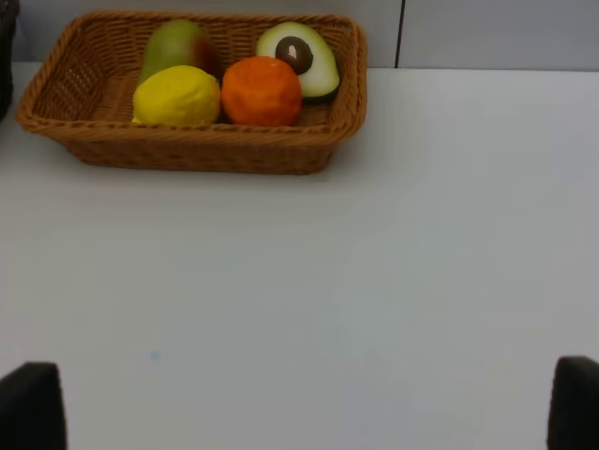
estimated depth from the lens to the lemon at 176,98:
527 mm
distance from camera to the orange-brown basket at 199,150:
528 mm
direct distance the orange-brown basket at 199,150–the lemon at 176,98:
48 mm
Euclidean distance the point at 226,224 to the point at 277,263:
62 mm
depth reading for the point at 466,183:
549 mm
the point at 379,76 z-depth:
668 mm
